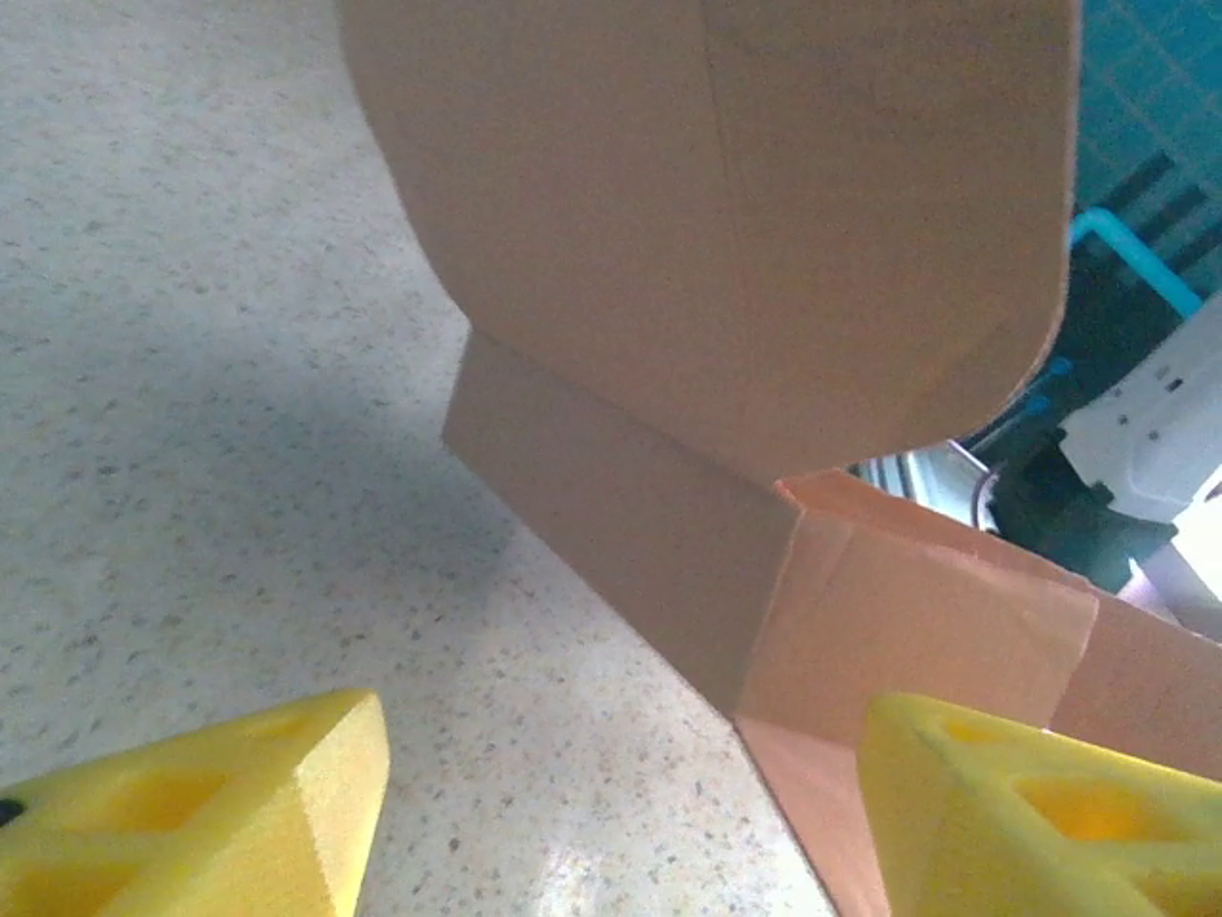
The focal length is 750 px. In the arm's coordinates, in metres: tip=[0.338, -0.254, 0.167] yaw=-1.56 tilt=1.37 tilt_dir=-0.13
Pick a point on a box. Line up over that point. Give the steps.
Box: pixel (745, 239)
Where the gripper would land: below the picture
Gap right in the picture ~ -0.010 m
Gap up in the picture ~ 0.047 m
Picture right, in the arm's axes = (cos(yaw), sin(yaw)) = (cos(-1.56), sin(-1.56)) = (0.011, -1.000)
Picture up, in the arm's axes = (-sin(yaw), cos(yaw)) = (1.000, 0.011)
Move = gap right * picture right + gap up * picture up = -0.010 * (0.011, -1.000) + 0.047 * (1.000, 0.011) = (0.047, 0.011) m
Target = tip + move = (0.338, -0.254) + (0.047, 0.011) = (0.385, -0.243) m
Distance to move = sqrt(0.047**2 + 0.011**2) = 0.048 m
Lined up before the move (within 0.02 m)? 0.048 >= 0.02, so no
